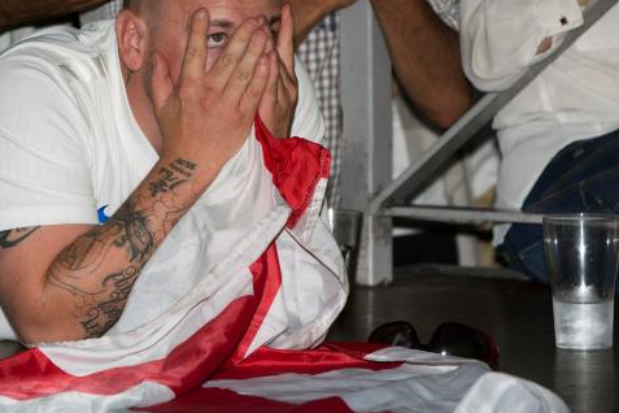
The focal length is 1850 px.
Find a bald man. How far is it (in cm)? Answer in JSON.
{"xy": [79, 156], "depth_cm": 209.5}
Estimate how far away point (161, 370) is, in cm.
186.1
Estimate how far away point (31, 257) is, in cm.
200.4
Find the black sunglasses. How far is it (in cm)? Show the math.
Location: (441, 340)
Edge pixels: (373, 331), (497, 348)
Apparent span = √((497 − 373)² + (348 − 331)²) = 125 px
Actual span ≈ 13.7 cm
Distance from the camera = focal length × actual span / apparent span = 1850 × 13.7 / 125 = 202.8 cm
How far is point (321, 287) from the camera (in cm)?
207.2
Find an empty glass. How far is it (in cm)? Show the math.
Location: (583, 277)
Edge pixels: (582, 213), (584, 348)
Apparent span = √((584 − 582)² + (348 − 213)²) = 135 px
Actual span ≈ 15.5 cm
Distance from the camera = focal length × actual span / apparent span = 1850 × 15.5 / 135 = 212.4 cm
